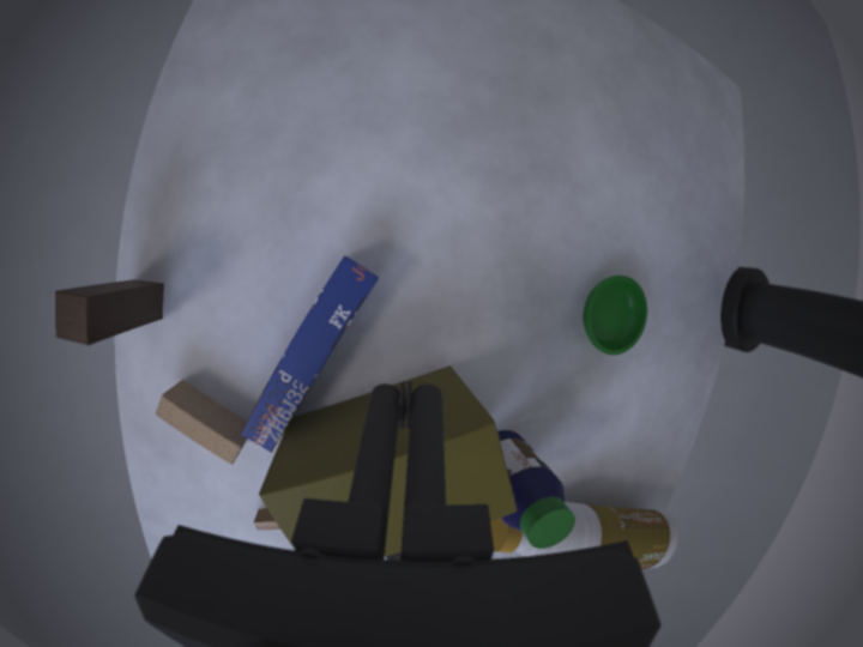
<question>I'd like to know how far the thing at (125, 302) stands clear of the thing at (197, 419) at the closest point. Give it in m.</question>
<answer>0.044</answer>
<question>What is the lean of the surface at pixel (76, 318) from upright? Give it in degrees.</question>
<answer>90</answer>
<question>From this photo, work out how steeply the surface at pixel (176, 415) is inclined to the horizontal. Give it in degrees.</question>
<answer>1</answer>
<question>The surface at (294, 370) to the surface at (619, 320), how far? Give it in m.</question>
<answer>0.234</answer>
